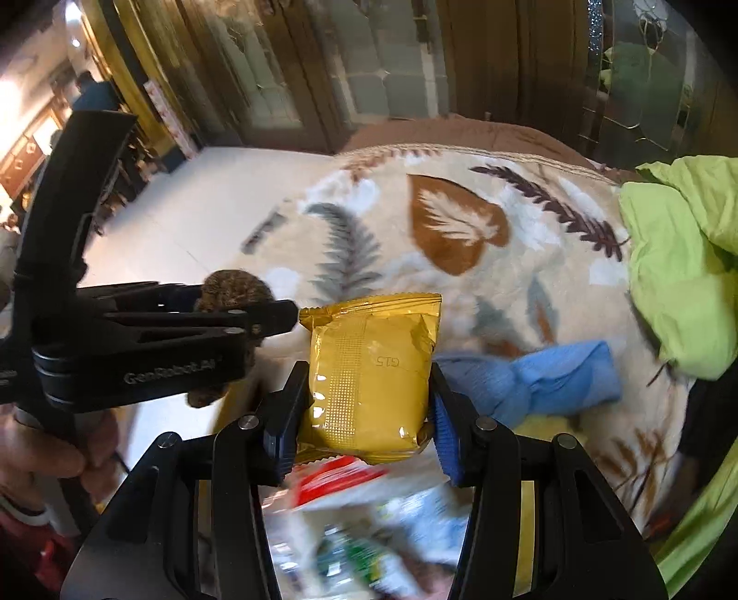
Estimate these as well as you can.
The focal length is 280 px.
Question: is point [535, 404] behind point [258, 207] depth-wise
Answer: no

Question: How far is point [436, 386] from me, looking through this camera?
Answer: 99 mm

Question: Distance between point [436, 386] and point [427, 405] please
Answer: 8 mm

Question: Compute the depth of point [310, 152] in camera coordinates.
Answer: 1338 mm

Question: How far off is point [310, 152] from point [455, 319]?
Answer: 1401 mm

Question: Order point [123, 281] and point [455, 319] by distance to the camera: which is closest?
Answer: point [455, 319]

